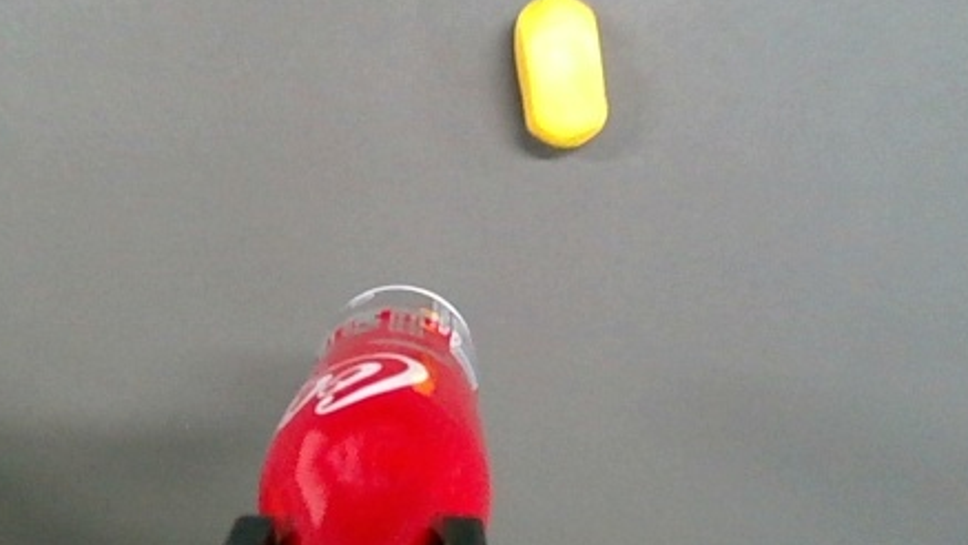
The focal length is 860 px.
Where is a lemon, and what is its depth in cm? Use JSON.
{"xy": [561, 72], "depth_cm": 45.0}
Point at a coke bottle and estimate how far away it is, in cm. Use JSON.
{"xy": [371, 459], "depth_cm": 15.8}
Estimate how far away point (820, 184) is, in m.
0.50
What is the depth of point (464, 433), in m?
0.18
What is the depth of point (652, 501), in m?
0.53
